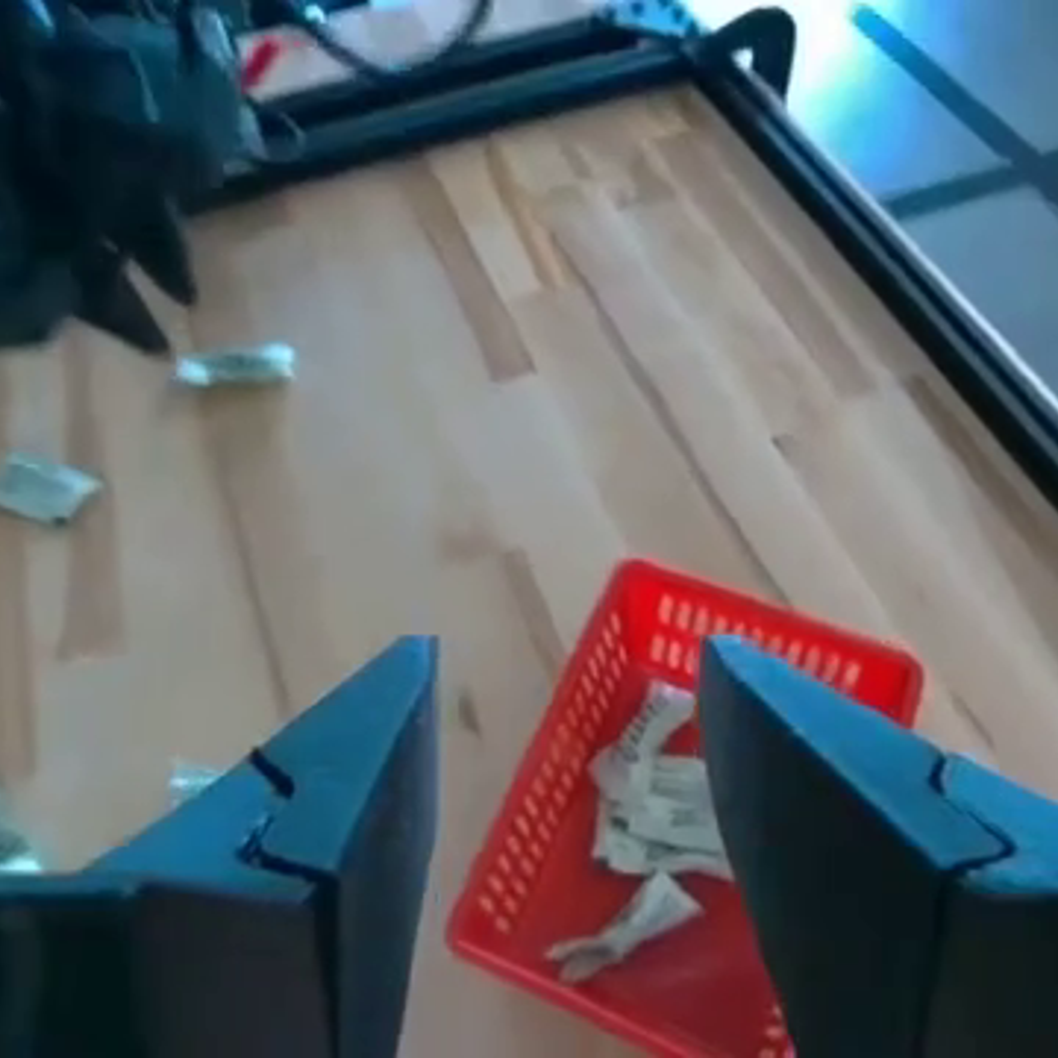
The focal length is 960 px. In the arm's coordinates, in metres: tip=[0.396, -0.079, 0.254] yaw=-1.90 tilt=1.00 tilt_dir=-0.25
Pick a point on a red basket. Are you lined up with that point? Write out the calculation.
Red basket: pixel (686, 997)
Where the gripper would land if it went straight down: (621, 1009)
Offset right in the picture: about 0.021 m
Offset up in the picture: about 0.012 m
Picture right, in the arm's axes = (cos(yaw), sin(yaw)) = (cos(-1.90), sin(-1.90)) = (-0.323, -0.946)
Picture up, in the arm's axes = (-sin(yaw), cos(yaw)) = (0.946, -0.323)
Move = offset right * picture right + offset up * picture up = 0.021 * (-0.323, -0.946) + 0.012 * (0.946, -0.323) = (0.005, -0.024) m
Target = tip + move = (0.396, -0.079) + (0.005, -0.024) = (0.401, -0.103) m
Distance to move = sqrt(0.005^2 + (-0.024)^2) = 0.025 m
Lined up (within 0.02 m)? 0.025 >= 0.02, so no
